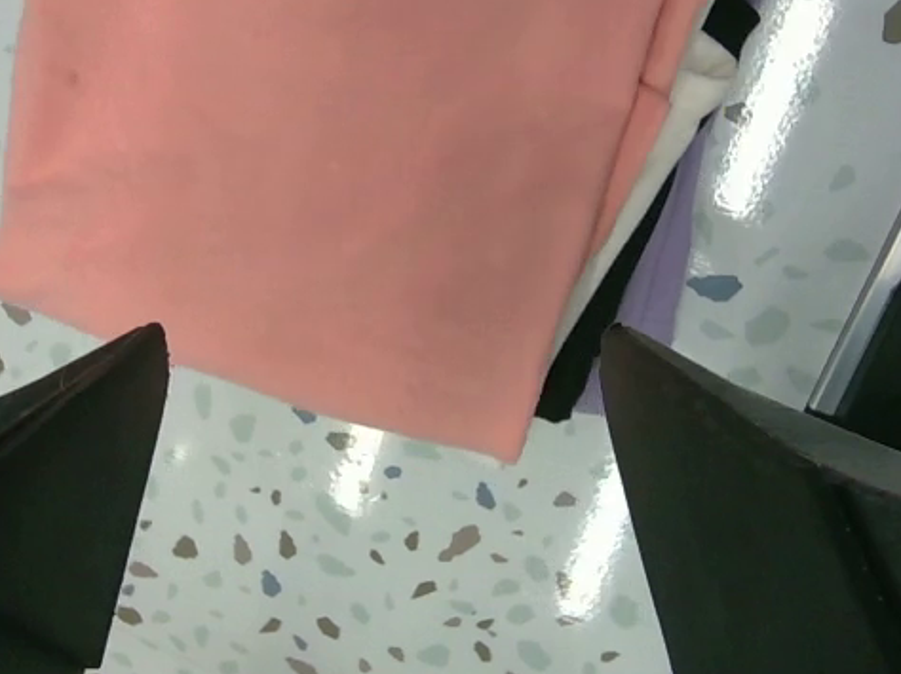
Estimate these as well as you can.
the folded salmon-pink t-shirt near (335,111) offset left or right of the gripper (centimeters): 1.8 left
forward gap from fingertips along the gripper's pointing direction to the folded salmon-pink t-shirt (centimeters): 13.5
